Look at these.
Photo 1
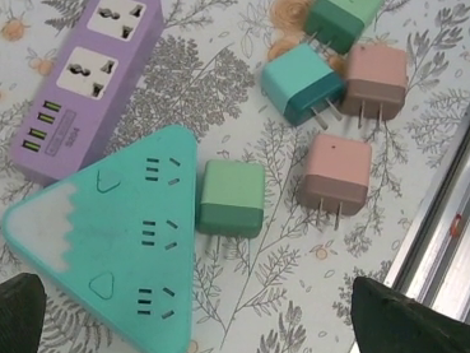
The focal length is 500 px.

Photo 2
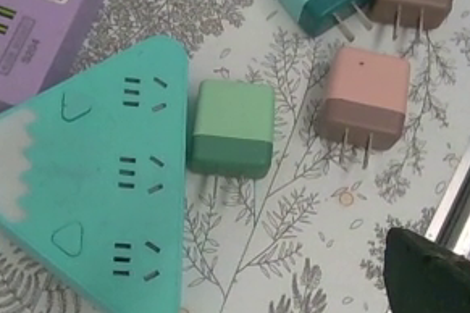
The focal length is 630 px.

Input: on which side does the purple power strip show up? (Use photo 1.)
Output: Left
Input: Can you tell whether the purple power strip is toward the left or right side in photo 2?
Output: Left
